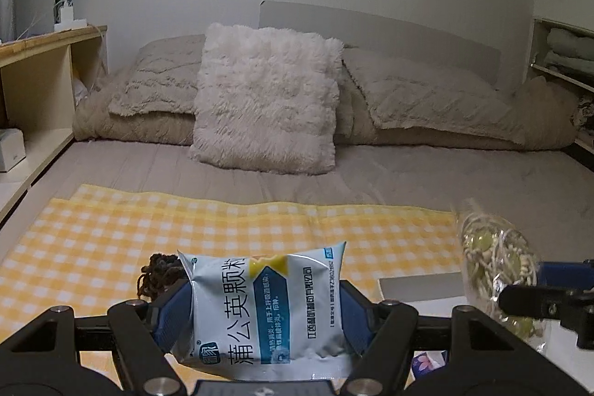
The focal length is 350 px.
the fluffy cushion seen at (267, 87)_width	343mm
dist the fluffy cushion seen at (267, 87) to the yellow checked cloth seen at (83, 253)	537mm
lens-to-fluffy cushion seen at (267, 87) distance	768mm
